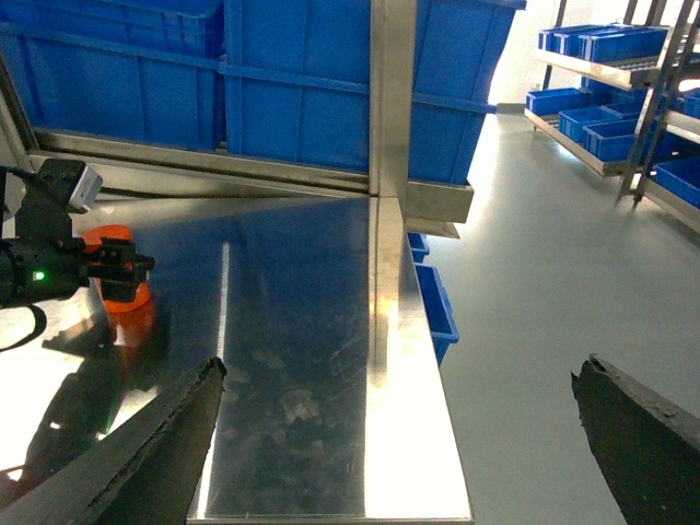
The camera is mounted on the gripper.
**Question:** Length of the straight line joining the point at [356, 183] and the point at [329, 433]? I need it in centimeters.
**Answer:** 54.0 centimeters

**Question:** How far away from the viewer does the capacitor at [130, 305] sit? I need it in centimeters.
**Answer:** 46.5 centimeters

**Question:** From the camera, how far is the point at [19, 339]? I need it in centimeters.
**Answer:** 42.8 centimeters

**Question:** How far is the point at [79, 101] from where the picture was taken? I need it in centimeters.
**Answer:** 79.7 centimeters

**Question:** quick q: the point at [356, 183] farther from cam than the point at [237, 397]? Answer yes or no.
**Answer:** Yes

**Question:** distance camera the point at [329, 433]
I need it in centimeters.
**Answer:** 33.5 centimeters

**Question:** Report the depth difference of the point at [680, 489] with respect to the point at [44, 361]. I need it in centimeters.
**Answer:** -33.4 centimeters

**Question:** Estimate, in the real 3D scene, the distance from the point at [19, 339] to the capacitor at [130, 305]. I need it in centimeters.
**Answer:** 10.3 centimeters

